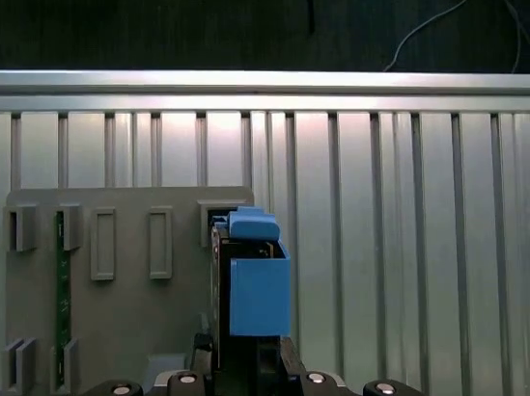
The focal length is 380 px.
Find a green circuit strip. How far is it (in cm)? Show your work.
Pixel: (63, 267)
Edges: (63, 213), (63, 383)
Size in pixels = 383 − 213 = 170 px
Physical size ≈ 13.2 cm
Distance = focal length × physical size / size in pixels = 380 × 13.2 / 170 = 29.5 cm
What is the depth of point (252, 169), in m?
0.339
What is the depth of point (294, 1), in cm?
120.4
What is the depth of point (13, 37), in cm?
114.2
